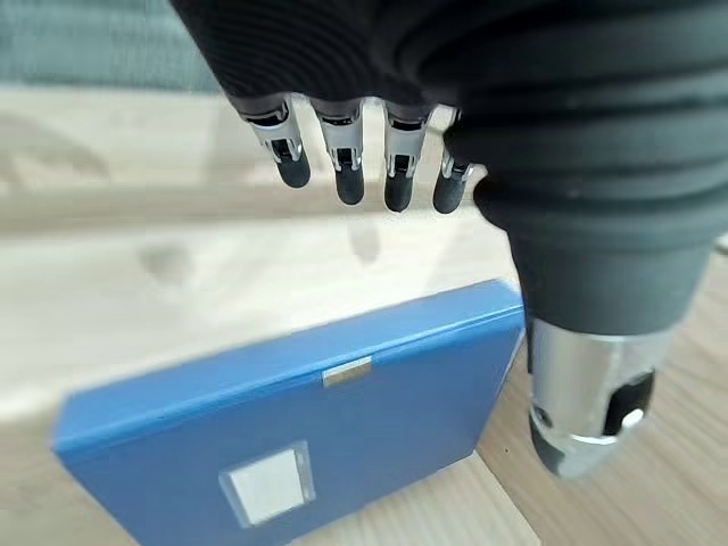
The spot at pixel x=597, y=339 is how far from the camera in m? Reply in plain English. From where the picture was taken, the spot at pixel x=597, y=339 is about 0.062 meters away.
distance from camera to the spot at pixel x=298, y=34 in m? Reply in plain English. The picture puts the spot at pixel x=298, y=34 at a depth of 0.069 meters.
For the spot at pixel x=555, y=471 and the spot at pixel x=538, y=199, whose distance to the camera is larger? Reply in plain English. Looking at the spot at pixel x=555, y=471 and the spot at pixel x=538, y=199, the one further back is the spot at pixel x=555, y=471.
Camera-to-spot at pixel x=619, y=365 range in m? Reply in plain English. In camera coordinates, the spot at pixel x=619, y=365 has a depth of 0.063 meters.
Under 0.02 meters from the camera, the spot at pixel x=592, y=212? nope
